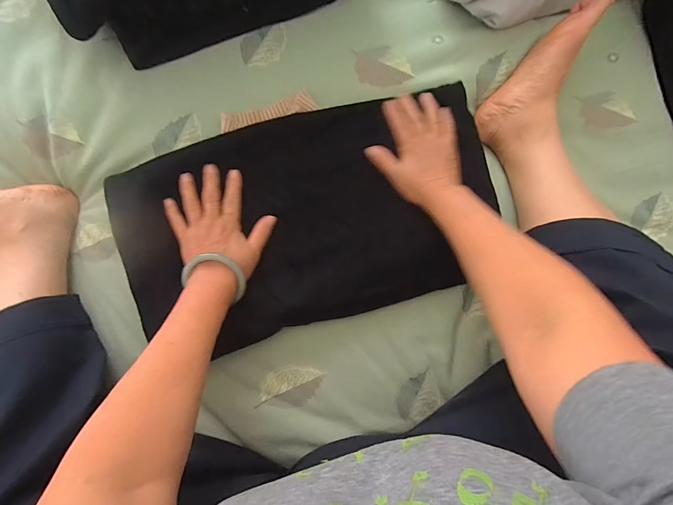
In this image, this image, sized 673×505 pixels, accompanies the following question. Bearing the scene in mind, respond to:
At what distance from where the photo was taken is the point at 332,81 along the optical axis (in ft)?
1.569

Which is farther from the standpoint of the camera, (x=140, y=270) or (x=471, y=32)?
(x=471, y=32)

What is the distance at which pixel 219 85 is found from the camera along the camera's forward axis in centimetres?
46.5

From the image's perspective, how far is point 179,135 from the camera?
461 mm

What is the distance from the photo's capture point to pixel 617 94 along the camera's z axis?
1.713ft

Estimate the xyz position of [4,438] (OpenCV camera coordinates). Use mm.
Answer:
(-301, 169, 303)

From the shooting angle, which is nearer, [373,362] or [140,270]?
[140,270]

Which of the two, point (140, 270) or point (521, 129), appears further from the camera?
point (521, 129)

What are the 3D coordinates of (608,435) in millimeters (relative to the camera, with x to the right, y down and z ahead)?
(157, 106, 193)

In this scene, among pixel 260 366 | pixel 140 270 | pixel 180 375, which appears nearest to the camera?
pixel 180 375

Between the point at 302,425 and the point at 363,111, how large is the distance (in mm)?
443

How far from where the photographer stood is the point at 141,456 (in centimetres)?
26.2

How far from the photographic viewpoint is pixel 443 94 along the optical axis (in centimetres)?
48.0

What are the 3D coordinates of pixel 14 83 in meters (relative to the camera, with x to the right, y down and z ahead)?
(-0.430, -0.226, 0.447)

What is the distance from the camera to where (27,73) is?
447 millimetres

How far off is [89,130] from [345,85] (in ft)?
1.165

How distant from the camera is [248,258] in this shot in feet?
1.407

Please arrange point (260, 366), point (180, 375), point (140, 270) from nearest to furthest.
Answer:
point (180, 375) → point (140, 270) → point (260, 366)

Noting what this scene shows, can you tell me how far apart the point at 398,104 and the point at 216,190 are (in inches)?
11.21

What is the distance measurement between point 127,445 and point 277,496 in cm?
13.9

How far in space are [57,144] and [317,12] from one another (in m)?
0.410

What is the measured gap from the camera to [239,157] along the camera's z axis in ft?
1.470

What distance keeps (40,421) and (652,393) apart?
0.500 m
